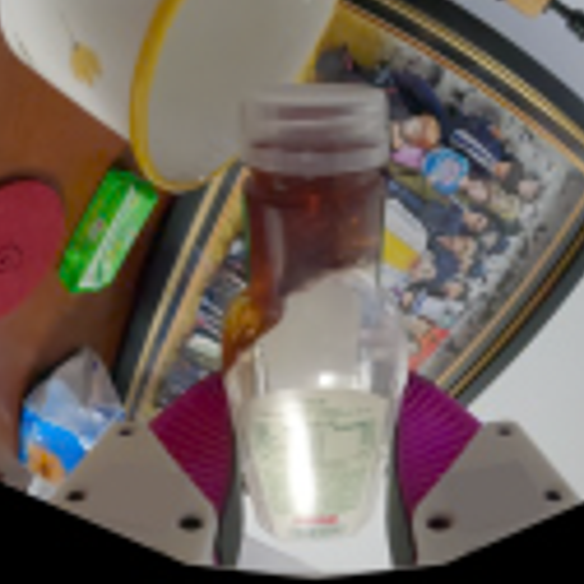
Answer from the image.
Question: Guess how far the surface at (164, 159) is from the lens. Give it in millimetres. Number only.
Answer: 99

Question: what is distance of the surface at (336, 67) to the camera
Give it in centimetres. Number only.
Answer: 25.8

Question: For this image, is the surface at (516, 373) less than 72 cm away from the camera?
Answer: yep

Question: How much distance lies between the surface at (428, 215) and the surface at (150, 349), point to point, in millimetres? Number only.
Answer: 301

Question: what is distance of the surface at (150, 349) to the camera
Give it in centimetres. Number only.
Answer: 40.5

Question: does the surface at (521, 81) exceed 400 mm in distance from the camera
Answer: nope

